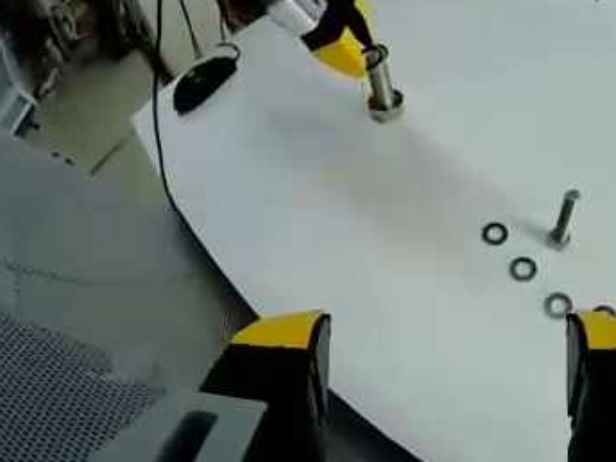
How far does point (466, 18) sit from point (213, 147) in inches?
14.29

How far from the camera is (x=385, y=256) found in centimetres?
27.8

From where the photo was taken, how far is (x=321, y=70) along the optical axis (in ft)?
1.449

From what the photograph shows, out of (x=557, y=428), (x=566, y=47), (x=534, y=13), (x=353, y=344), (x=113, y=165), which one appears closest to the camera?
(x=557, y=428)

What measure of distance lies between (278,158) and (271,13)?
178mm

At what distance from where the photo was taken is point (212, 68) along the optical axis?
1.685 ft

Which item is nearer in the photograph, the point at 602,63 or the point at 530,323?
the point at 530,323

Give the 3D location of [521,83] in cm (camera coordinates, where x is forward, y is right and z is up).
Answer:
(31.4, 21.1, 14.7)

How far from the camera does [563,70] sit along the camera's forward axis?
0.988 ft

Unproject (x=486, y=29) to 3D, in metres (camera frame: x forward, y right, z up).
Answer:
(0.380, 0.211, 0.248)

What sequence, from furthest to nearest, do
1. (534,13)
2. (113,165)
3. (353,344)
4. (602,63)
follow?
1. (113,165)
2. (534,13)
3. (602,63)
4. (353,344)

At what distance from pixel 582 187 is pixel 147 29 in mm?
2292

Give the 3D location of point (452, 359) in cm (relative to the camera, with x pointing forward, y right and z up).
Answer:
(22.1, 8.5, -8.5)

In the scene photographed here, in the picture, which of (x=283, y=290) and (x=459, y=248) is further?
(x=283, y=290)

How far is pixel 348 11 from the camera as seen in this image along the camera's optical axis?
25.3 centimetres

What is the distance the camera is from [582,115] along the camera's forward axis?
0.266m

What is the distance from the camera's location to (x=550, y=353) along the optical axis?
0.194 m

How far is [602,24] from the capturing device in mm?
315

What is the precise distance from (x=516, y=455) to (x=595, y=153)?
250 millimetres

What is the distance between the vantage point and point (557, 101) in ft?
0.938

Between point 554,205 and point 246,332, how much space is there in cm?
24.5

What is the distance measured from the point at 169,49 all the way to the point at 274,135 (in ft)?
6.634
